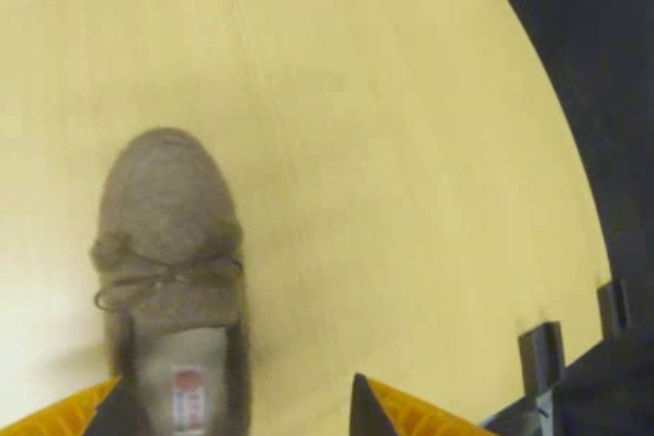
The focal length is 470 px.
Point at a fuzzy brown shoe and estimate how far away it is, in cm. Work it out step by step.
Position in the image: (166, 249)
Edges: (105, 317), (244, 308)
Size in pixels = √((244 − 105)² + (317 − 308)²) = 139 px
Physical size ≈ 7.1 cm
Distance from the camera = focal length × physical size ÷ size in pixels = 470 × 7.1 ÷ 139 = 24.0 cm
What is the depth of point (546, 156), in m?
0.472
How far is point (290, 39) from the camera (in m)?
0.382
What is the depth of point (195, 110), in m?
0.331
